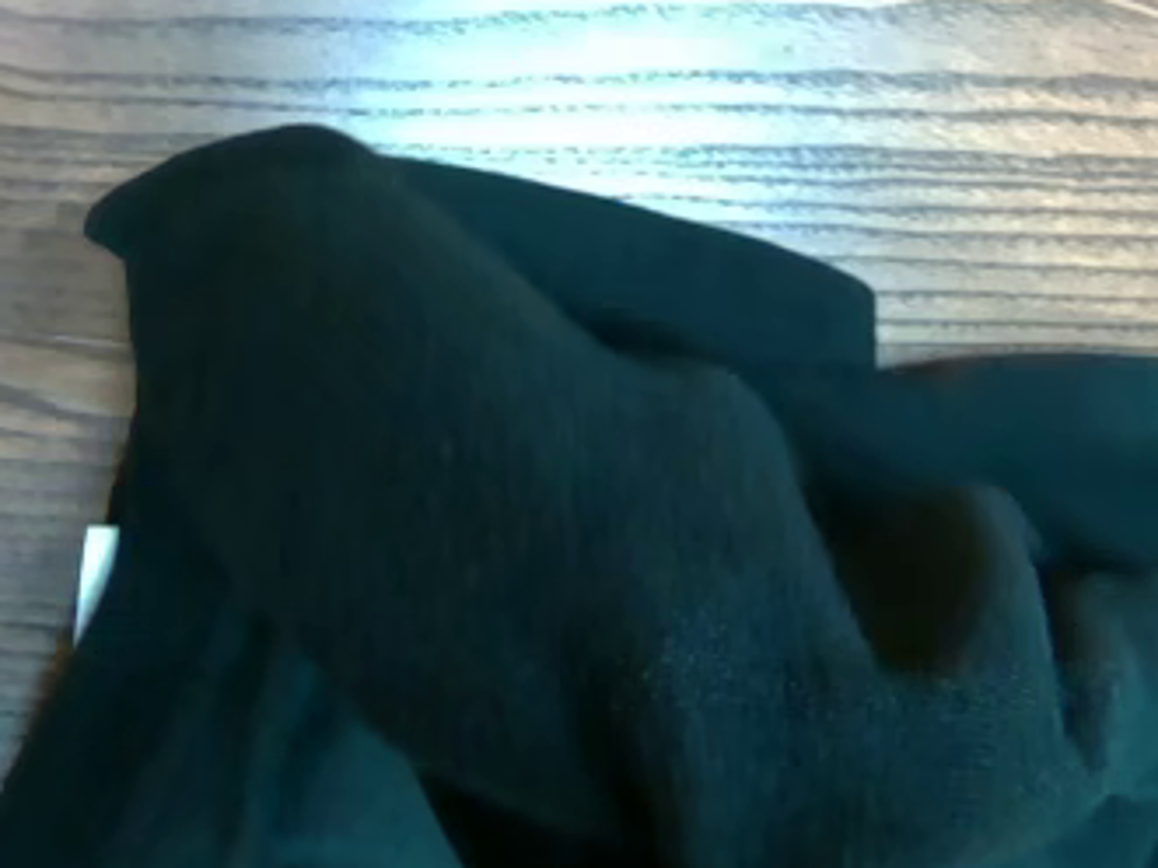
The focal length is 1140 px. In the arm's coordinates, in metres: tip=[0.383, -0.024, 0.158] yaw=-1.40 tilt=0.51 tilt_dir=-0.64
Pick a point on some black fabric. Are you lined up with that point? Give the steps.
Black fabric: at (1096, 656)
Where the gripper would land: (444, 464)
Gap right in the picture ≈ 0.166 m
Gap up in the picture ≈ -0.059 m
Picture right, in the arm's axes = (cos(yaw), sin(yaw)) = (cos(-1.40), sin(-1.40)) = (0.170, -0.985)
Picture up, in the arm's axes = (-sin(yaw), cos(yaw)) = (0.985, 0.170)
Move = gap right · picture right + gap up · picture up = 0.166 · (0.170, -0.985) + (-0.059) · (0.985, 0.170) = (-0.030, -0.174) m
Goal = tip + move = (0.383, -0.024) + (-0.030, -0.174) = (0.353, -0.198) m
Length of the move = √((-0.030)² + (-0.174)²) = 0.177 m
Lined up (within 0.02 m)? 0.177 ≥ 0.02, so no
